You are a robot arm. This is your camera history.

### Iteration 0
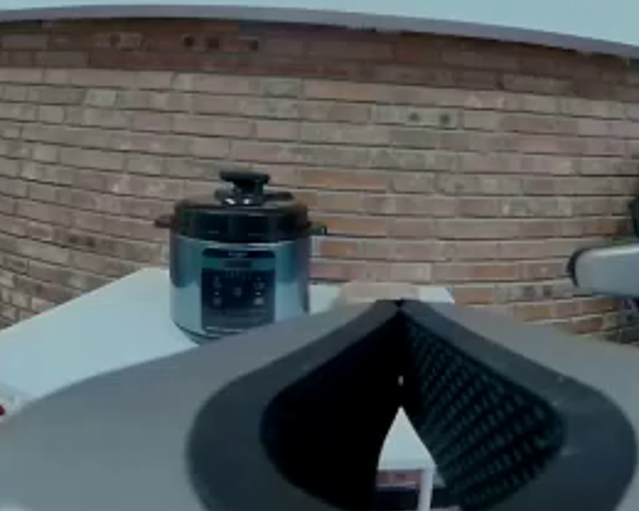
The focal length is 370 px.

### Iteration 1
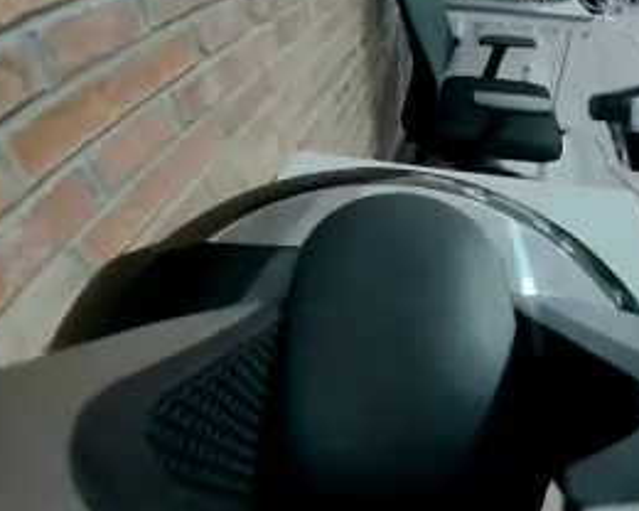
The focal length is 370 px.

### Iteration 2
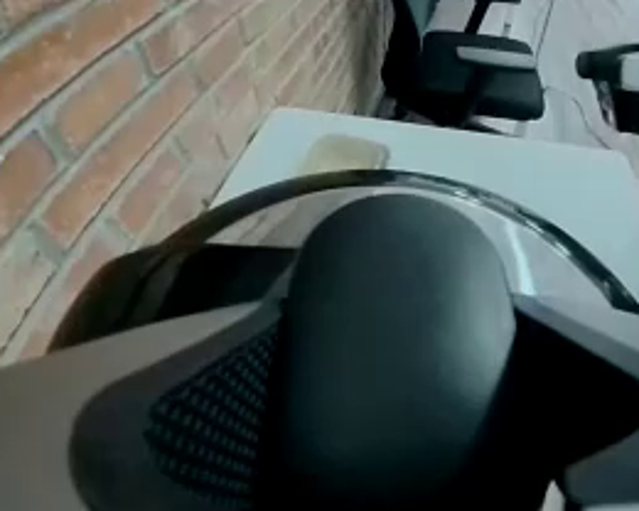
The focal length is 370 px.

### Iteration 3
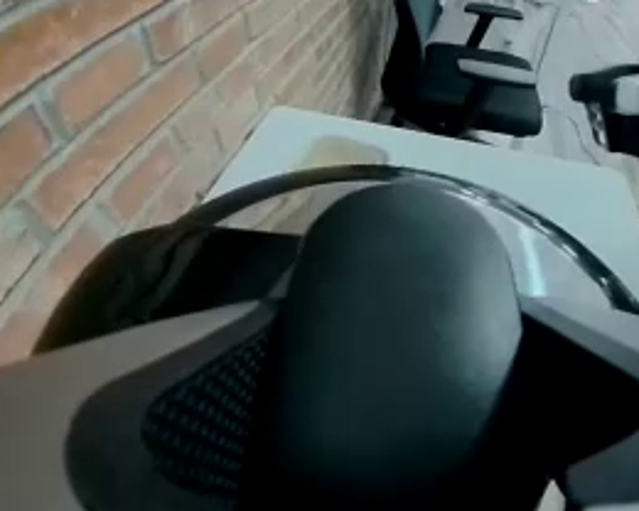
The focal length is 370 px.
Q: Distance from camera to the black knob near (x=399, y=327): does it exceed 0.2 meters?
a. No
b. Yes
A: a
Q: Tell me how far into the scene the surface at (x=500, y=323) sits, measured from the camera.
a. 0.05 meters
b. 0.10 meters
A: b
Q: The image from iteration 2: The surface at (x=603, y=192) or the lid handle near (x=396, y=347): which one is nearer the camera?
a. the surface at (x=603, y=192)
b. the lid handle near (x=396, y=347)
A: b
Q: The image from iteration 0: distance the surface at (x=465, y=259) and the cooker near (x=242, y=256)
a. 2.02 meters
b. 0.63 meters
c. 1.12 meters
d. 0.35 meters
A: b
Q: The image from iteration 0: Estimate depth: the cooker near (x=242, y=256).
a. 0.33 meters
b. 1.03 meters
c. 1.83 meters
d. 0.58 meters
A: d
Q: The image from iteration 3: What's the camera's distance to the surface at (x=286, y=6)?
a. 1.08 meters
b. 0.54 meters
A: b
